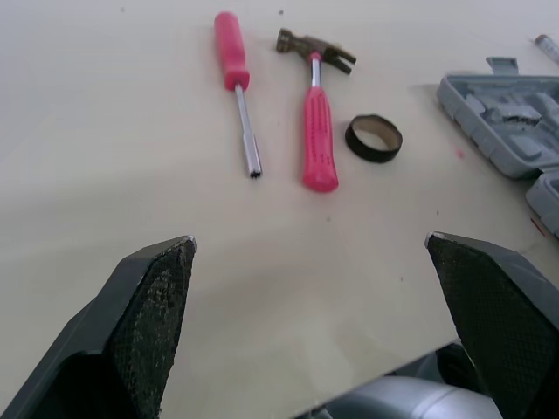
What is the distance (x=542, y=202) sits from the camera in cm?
25.3

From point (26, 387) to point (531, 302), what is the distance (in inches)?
3.43

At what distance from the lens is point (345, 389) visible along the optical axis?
15.9 cm

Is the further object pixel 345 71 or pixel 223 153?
pixel 345 71

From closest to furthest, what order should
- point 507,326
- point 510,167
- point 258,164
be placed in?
1. point 507,326
2. point 258,164
3. point 510,167

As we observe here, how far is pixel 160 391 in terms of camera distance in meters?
0.07

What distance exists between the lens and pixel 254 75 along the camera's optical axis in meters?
0.27

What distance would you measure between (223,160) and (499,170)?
0.23m

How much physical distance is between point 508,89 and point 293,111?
0.24m

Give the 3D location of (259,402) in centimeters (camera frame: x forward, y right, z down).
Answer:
(14.2, -0.9, 7.9)

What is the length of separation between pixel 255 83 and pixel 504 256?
0.749 ft

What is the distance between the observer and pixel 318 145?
0.23m

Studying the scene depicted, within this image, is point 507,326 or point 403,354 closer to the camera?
point 507,326

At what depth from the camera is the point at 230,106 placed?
9.44 inches

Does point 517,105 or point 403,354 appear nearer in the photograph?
point 403,354

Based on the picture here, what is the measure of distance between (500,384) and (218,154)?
0.584ft

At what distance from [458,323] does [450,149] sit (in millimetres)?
231

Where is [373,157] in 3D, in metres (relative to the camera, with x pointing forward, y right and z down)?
(0.247, 0.065, -0.039)

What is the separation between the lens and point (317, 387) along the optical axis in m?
0.15

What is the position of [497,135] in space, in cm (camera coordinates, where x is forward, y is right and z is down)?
(28.4, 17.9, -6.3)

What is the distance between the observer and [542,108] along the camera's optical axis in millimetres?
346

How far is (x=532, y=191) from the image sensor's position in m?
0.26

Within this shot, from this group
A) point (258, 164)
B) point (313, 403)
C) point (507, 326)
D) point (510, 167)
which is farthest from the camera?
point (510, 167)
